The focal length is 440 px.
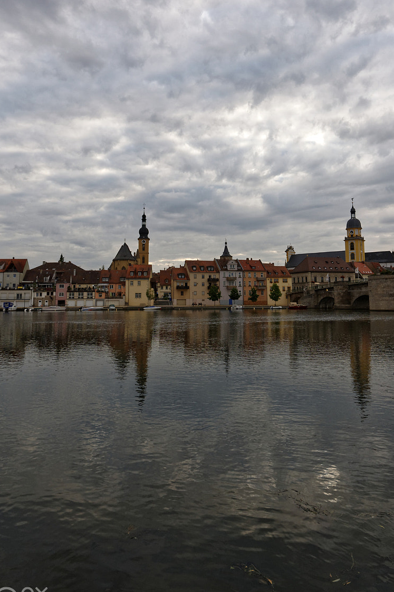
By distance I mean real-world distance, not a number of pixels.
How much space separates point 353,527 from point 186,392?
12.5 m

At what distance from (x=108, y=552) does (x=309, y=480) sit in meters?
5.50

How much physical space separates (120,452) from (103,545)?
4764 millimetres

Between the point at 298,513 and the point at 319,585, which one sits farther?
the point at 298,513

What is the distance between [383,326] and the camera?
204 feet

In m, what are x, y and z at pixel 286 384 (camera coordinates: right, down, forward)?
(4.68, 4.58, 23.51)

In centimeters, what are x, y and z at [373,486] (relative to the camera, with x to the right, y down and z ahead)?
(441, 473, 1155)

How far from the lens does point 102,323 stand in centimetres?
7673

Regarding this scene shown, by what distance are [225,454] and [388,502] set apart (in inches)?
183

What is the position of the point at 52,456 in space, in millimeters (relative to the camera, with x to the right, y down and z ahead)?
(-4286, 4721, 13625)

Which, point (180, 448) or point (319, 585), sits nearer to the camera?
point (319, 585)

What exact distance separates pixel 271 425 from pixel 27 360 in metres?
21.8

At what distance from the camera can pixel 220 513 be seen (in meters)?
10.3

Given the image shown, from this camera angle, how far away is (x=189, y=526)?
9732mm

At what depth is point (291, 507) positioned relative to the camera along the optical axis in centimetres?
1047

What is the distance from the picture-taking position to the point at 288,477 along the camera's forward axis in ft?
39.7

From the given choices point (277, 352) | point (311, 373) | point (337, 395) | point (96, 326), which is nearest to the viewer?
point (337, 395)

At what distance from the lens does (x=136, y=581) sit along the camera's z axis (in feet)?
26.3

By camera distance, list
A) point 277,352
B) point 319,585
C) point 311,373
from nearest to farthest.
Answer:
point 319,585, point 311,373, point 277,352

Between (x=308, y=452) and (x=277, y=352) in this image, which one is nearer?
(x=308, y=452)

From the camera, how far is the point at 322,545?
29.5 feet

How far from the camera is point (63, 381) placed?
24.3m

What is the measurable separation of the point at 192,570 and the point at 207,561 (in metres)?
0.37
